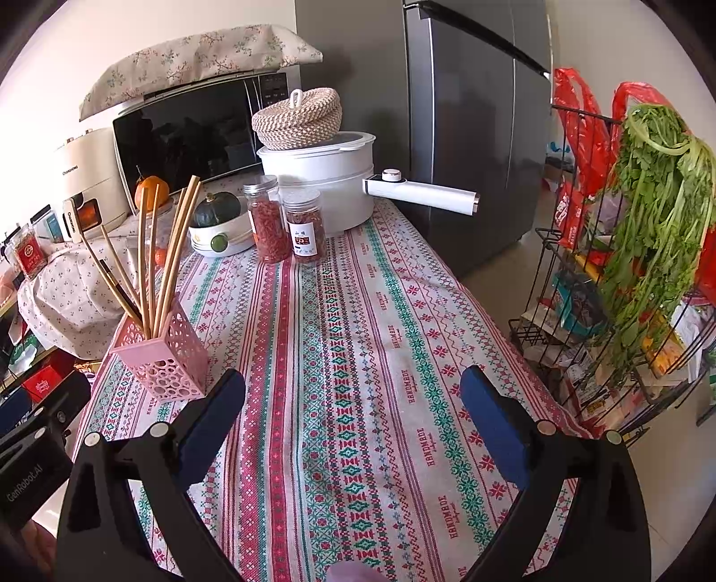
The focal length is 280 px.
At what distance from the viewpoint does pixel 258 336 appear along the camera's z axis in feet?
1.13

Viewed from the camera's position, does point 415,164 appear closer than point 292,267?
No

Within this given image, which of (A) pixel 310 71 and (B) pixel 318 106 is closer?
(B) pixel 318 106

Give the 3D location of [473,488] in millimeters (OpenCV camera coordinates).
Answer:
(101, 163, 175)

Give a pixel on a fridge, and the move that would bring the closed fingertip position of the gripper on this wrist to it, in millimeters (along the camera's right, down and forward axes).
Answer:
[470, 112], offset (287, -487, 393)

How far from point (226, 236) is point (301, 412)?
338mm

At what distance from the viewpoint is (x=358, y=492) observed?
18.9 centimetres

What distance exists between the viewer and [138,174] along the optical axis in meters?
0.45

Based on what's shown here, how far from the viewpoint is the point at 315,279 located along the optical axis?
1.410ft

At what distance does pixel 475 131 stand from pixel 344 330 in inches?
23.97

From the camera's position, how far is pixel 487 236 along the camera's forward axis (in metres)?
0.86

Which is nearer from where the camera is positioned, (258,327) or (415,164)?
(258,327)

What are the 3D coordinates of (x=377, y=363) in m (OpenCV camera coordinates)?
(0.028, 0.075, 0.303)

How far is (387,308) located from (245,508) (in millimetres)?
297

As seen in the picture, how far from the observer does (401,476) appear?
19.7cm

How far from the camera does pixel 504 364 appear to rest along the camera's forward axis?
0.897 ft

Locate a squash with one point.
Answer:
(214,211)

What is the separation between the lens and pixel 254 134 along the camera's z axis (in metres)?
0.58

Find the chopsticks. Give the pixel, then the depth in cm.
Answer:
(172, 259), 22.8 cm

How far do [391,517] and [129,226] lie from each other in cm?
79.0

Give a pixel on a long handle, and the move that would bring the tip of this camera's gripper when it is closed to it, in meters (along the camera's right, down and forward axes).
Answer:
(429, 195), offset (0.130, -0.209, 0.313)

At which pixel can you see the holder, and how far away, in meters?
(166, 363), 0.228 meters
